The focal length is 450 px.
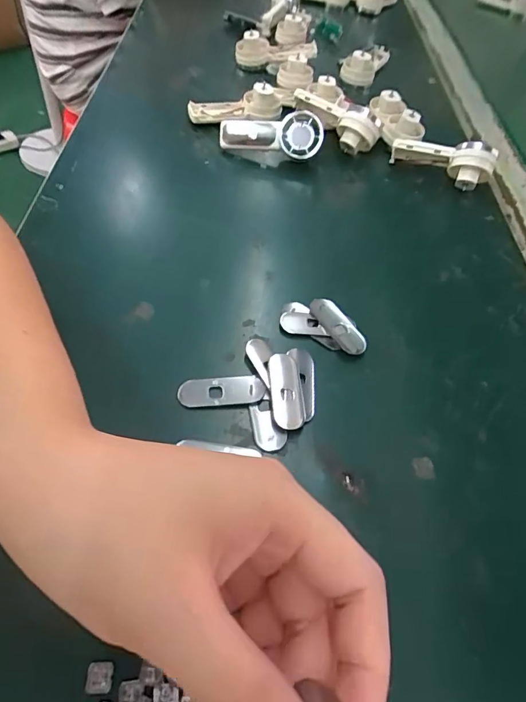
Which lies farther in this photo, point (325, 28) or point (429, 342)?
point (325, 28)

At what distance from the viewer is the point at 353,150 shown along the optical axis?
0.432m

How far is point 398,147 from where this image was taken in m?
0.427

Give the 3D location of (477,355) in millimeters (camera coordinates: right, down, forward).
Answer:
(147, 3, 306)

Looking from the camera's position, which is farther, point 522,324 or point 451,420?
point 522,324

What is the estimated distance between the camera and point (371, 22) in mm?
656

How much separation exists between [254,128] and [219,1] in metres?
0.351

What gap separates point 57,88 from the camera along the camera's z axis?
856 mm

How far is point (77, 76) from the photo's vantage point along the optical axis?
80.2 centimetres

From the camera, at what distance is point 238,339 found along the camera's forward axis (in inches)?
11.53

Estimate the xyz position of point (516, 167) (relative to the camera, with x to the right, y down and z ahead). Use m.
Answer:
(0.255, -0.184, 0.449)

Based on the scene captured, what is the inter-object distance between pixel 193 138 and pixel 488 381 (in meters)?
0.344

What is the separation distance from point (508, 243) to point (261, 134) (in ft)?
0.790

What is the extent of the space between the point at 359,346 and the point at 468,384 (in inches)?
3.02

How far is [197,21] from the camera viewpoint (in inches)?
26.45

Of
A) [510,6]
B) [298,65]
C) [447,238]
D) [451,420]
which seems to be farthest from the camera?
[510,6]

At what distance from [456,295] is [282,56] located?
0.363 meters

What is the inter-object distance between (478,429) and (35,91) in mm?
1836

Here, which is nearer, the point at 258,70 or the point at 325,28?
the point at 258,70

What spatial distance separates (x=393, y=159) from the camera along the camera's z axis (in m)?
0.440

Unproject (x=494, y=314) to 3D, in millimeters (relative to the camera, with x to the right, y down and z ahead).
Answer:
(171, -27, 331)

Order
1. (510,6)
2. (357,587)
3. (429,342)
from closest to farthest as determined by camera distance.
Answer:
1. (357,587)
2. (429,342)
3. (510,6)

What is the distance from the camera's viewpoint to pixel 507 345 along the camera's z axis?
31.4cm
